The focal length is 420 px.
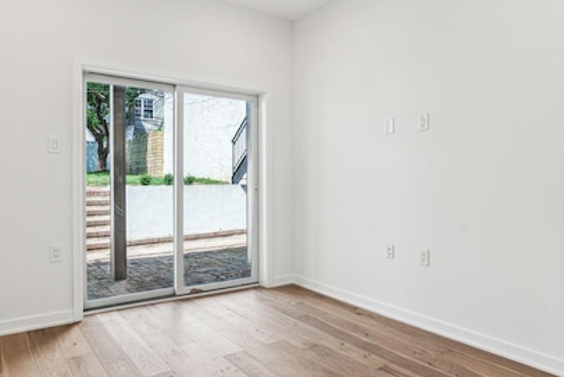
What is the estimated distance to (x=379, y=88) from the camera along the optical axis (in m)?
3.44

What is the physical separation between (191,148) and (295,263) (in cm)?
160

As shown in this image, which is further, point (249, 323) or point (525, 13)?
point (249, 323)

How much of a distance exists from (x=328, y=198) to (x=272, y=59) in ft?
4.93

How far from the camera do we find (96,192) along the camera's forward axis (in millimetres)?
3367

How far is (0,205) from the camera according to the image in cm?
280

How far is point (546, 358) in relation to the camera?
246cm

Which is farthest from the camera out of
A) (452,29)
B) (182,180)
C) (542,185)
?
(182,180)

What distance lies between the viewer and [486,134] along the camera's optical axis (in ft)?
8.97

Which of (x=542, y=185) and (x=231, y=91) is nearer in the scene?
(x=542, y=185)

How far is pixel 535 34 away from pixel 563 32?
15 centimetres

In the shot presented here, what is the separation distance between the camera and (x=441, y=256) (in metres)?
3.02

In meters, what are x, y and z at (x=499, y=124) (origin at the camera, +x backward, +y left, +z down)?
(-2.67, -1.35, -0.40)

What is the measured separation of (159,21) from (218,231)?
195cm

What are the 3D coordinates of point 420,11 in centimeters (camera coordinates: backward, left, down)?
(-314, -101, -130)

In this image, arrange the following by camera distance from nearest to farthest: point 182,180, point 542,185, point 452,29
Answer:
1. point 542,185
2. point 452,29
3. point 182,180

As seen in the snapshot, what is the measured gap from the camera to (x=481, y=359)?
2.60m

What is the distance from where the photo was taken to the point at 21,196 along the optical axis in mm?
2876

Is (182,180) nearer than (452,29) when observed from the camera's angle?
No

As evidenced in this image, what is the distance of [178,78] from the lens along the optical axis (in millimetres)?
3586

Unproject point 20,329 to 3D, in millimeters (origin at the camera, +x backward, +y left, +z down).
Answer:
(-2873, 1841, 984)

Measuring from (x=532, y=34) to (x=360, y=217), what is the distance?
70.6 inches

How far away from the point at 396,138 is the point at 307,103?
3.78 ft
